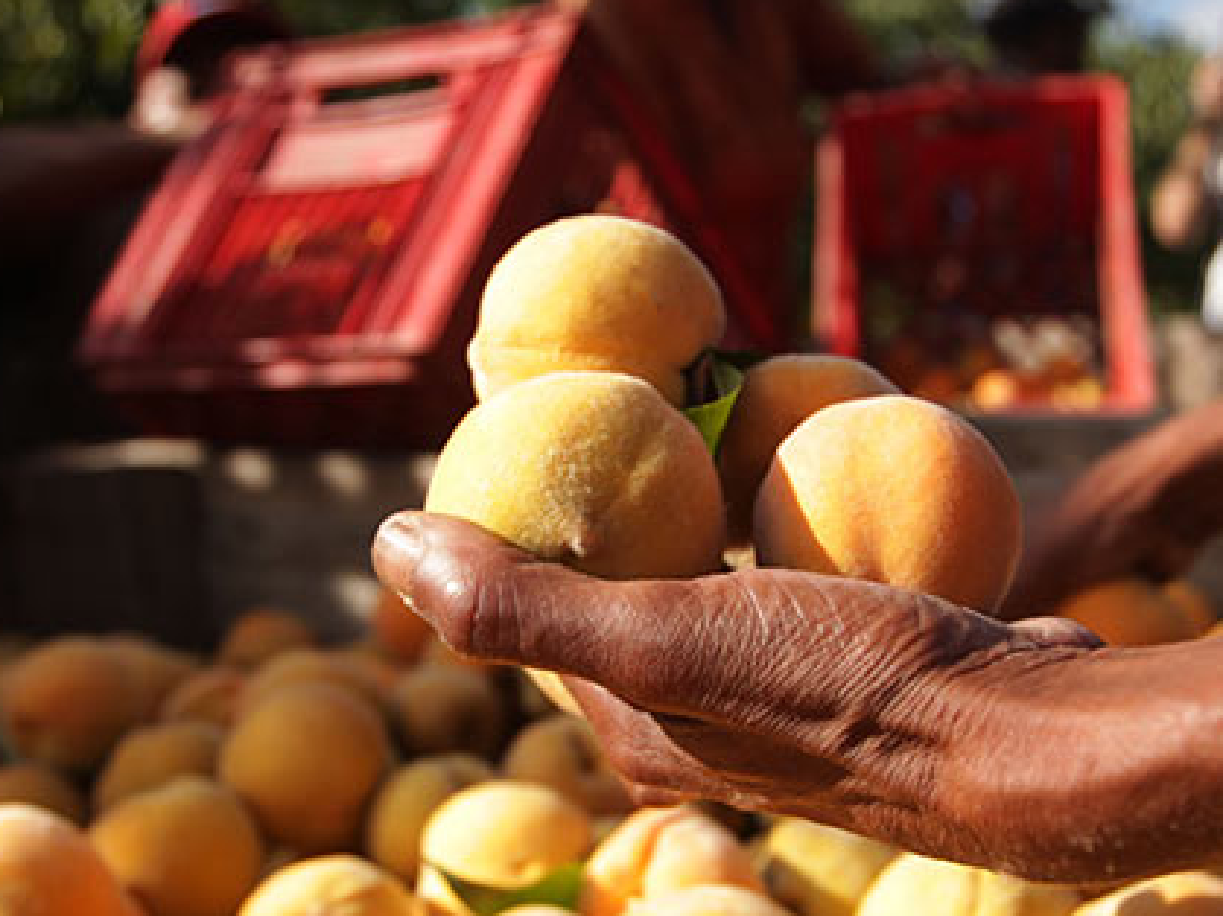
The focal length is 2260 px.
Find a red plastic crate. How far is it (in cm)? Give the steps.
Location: (375, 231)
Endpoints: (89, 371), (629, 112)
Size in pixels = √((629 − 89)² + (371 − 112)²) = 599 px
Actual size ≈ 42.3 cm
Depth = focal length × actual size ÷ size in pixels = 2260 × 42.3 ÷ 599 = 159.6 cm
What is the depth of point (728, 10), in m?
2.201
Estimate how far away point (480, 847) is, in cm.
102.0
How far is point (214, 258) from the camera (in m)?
1.690
